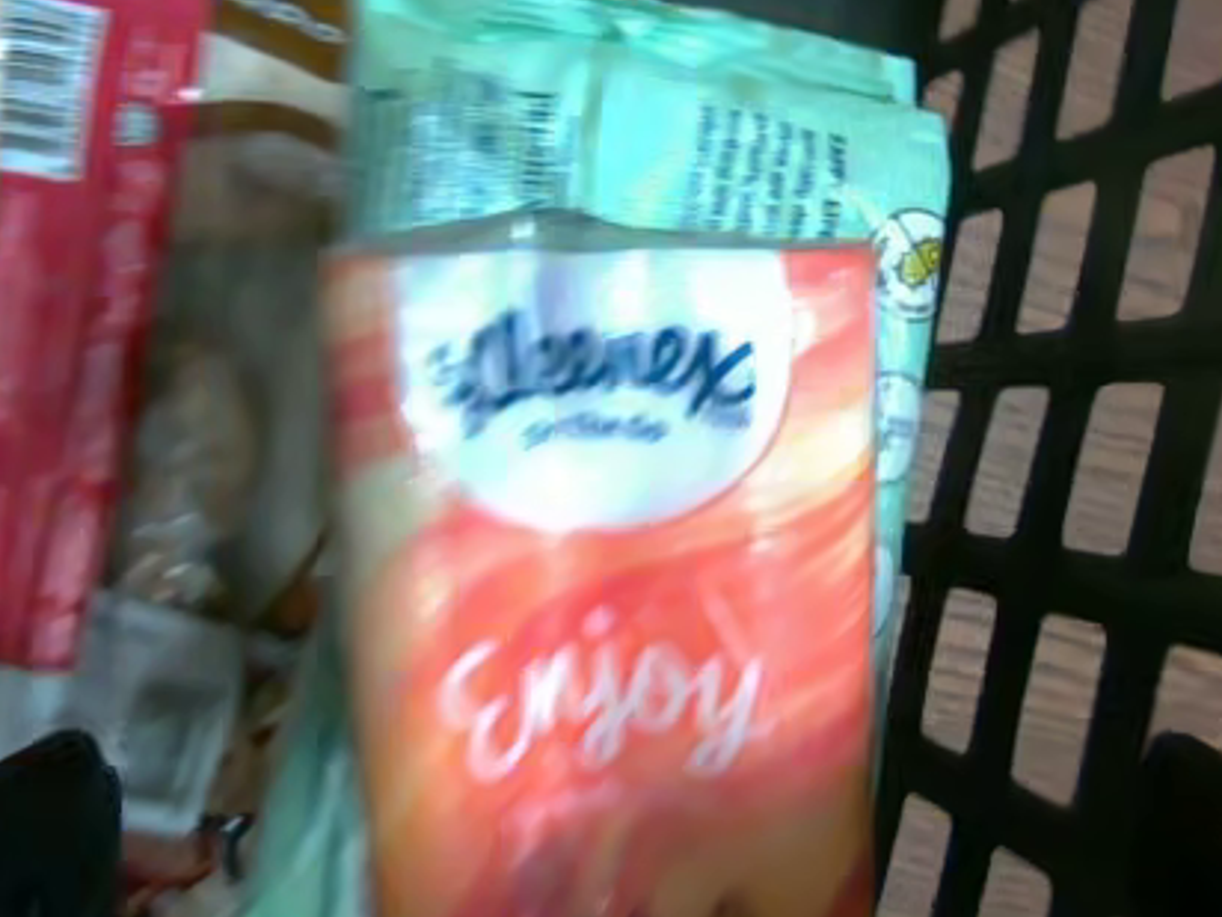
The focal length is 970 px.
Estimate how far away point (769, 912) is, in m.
0.094
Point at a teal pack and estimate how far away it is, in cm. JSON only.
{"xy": [645, 114], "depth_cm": 10.5}
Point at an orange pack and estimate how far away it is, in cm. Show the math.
Pixel: (606, 399)
Edge pixels: (348, 599), (870, 599)
Apparent size = 870 - 348 = 522 px
Real size: about 4.9 cm
Depth = focal length * real size / apparent size = 970 * 4.9 / 522 = 9.1 cm
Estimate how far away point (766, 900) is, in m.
0.094
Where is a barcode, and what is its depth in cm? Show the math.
Pixel: (51, 31)
Edge pixels: (0, 78), (91, 94)
Apparent size = sqrt((91 - 0)^2 + (94 - 78)^2) = 92 px
Real size: about 1.6 cm
Depth = focal length * real size / apparent size = 970 * 1.6 / 92 = 16.9 cm
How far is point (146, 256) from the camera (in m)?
0.171
